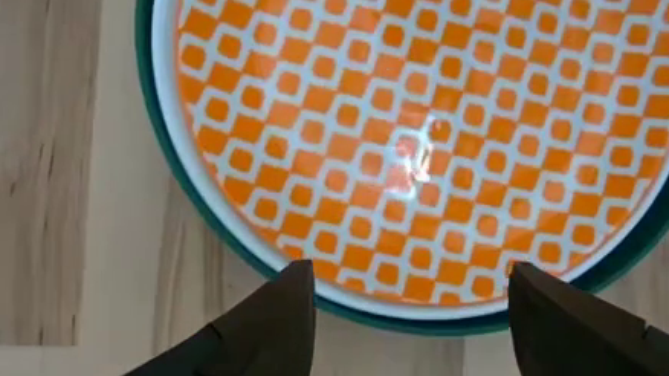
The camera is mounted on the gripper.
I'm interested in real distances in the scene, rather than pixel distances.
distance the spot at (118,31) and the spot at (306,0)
Estimated: 9.1 centimetres.
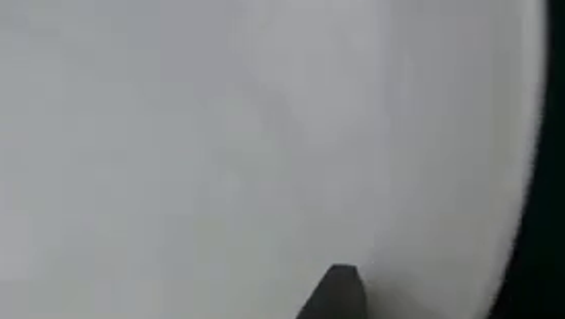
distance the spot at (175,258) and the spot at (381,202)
Estimated: 4.1 centimetres.
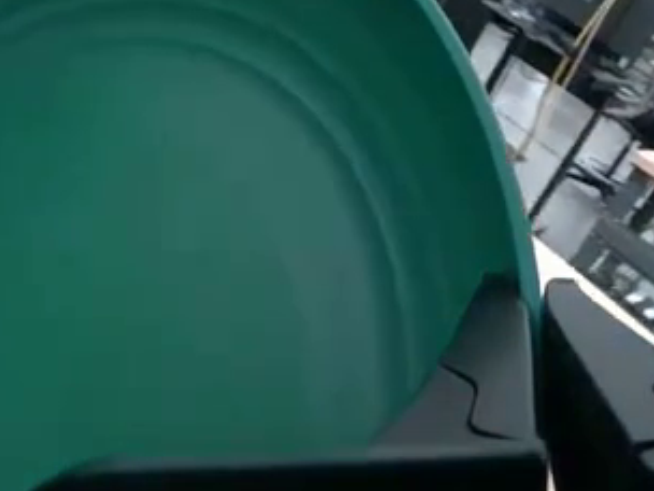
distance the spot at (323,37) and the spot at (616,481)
Estimated: 10.7 centimetres.
